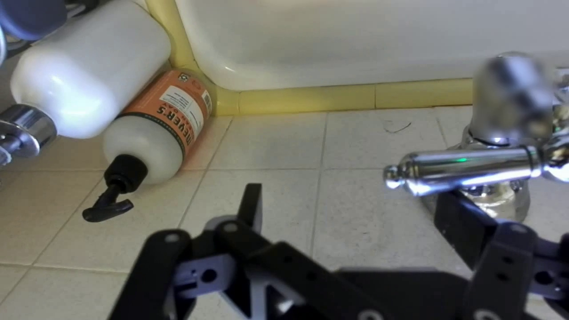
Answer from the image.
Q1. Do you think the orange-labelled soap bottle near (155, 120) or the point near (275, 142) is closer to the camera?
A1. the orange-labelled soap bottle

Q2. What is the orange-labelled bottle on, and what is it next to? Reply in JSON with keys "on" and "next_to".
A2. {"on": "pale tiled surface", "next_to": "white bottle"}

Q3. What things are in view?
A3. There is a white bottle, a pump bottle with an orange label, a shiny metal tap handle, part of a white basin with yellow tile edging, and a black gripper.

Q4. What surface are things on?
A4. They are on a pale tiled surface with light grout lines.

